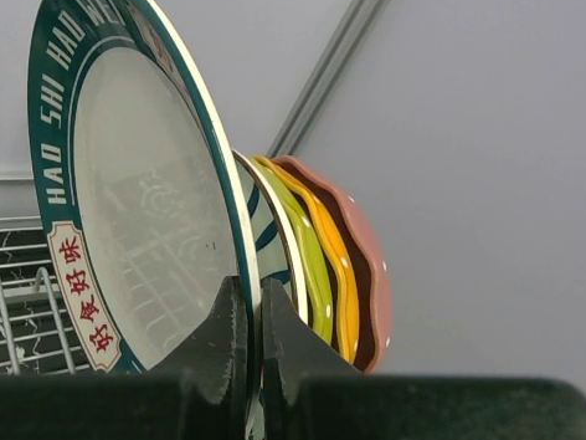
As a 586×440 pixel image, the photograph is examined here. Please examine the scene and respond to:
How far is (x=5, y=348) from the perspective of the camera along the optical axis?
1.625ft

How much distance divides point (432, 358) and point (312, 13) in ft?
1.419

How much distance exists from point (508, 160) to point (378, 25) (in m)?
0.238

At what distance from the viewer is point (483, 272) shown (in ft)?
1.711

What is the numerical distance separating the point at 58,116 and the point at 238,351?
19.5 centimetres

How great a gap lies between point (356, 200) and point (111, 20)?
0.494 metres

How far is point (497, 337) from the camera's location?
1.683 feet

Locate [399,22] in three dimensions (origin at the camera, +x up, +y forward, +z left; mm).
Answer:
(234, 587, -125)

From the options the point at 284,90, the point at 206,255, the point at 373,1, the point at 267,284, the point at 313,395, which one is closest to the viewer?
the point at 313,395

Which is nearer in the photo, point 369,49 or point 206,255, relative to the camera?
point 206,255

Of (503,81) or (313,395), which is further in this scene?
(503,81)

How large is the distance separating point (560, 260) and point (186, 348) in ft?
1.522

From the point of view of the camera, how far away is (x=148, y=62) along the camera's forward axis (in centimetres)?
17.9

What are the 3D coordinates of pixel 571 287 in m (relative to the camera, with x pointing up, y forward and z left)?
(-0.062, 0.460, -0.256)

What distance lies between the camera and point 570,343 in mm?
462

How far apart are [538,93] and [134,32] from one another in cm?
42.5

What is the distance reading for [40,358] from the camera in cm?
50.6

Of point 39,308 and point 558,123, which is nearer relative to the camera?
point 558,123

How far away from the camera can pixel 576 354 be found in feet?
1.505

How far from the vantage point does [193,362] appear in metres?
0.081

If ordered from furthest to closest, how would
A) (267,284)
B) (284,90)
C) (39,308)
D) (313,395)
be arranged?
(284,90), (39,308), (267,284), (313,395)

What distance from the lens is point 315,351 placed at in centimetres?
8.8

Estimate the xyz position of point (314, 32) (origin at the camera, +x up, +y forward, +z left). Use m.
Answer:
(0.235, 0.617, -0.027)
